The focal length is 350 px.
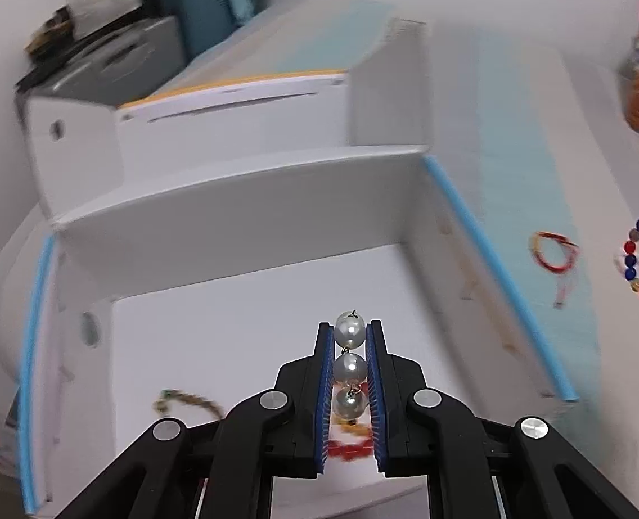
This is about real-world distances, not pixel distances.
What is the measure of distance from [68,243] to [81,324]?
0.072m

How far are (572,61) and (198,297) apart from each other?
4.157ft

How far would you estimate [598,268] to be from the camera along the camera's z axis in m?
0.334

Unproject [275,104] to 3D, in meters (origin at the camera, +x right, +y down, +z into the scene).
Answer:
(-0.065, -0.216, 0.449)

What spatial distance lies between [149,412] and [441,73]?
833 millimetres

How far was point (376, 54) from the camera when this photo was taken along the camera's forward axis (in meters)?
0.345

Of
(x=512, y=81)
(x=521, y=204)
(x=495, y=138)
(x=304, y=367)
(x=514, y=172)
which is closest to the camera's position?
(x=304, y=367)

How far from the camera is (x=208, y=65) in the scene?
68.6 cm

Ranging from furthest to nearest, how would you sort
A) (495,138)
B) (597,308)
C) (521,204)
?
(495,138) > (521,204) > (597,308)

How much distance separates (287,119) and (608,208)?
20.63 inches

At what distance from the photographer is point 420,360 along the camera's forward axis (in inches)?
11.28

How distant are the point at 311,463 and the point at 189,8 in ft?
3.500

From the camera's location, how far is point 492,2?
81.3 cm

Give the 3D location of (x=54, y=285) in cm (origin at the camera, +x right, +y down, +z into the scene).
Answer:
(-21.7, 2.2, 22.0)

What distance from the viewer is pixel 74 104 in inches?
11.05

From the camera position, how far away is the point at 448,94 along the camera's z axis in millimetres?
619

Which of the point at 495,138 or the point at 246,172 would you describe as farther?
the point at 495,138

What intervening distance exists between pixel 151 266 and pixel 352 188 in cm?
20.1

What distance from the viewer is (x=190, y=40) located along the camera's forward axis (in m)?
0.806

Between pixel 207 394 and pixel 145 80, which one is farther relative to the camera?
pixel 145 80

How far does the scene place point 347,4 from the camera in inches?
36.93

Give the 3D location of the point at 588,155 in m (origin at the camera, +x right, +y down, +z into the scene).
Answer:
(0.524, -0.205, 0.507)

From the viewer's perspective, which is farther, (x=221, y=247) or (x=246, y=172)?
(x=221, y=247)
